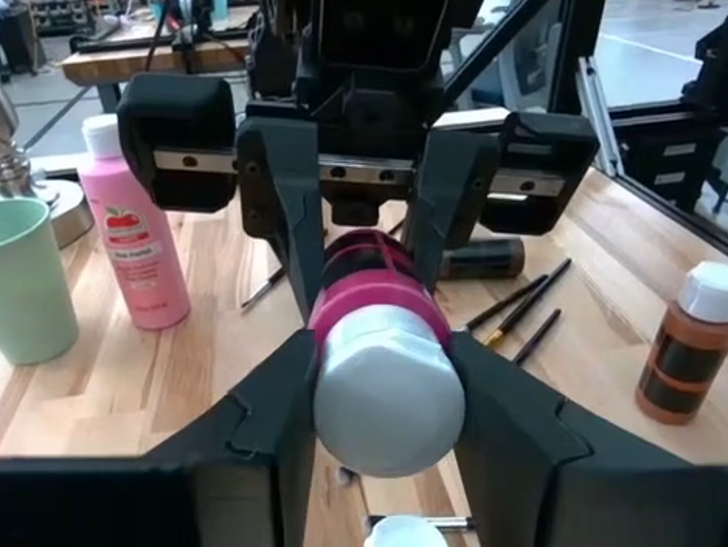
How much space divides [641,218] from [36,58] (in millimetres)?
5692

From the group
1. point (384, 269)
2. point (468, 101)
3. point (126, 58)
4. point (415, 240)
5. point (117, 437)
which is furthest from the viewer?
point (468, 101)

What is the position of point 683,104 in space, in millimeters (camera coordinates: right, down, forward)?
(463, -244, 751)

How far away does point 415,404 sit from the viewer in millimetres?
89

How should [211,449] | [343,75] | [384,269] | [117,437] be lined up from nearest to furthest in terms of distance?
[211,449] → [384,269] → [343,75] → [117,437]

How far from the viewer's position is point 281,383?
0.265 feet

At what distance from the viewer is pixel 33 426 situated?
318 millimetres

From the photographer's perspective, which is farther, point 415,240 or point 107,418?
point 107,418

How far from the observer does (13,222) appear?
364 mm

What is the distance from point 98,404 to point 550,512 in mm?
343

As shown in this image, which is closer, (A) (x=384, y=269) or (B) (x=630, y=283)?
(A) (x=384, y=269)

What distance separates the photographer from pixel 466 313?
1.329 ft

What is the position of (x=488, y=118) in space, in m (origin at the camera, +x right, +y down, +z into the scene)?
(0.184, -0.231, 0.763)

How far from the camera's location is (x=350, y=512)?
268mm

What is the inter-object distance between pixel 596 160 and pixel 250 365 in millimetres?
507

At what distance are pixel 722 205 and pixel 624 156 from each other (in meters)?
2.257

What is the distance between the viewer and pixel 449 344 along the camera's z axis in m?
0.103

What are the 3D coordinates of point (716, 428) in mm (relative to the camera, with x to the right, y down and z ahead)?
(210, 93, 309)

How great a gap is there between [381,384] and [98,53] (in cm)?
175.1

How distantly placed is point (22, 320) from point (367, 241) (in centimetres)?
31.3

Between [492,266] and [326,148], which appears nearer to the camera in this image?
[326,148]

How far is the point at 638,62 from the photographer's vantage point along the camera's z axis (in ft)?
12.344

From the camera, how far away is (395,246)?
15.4cm
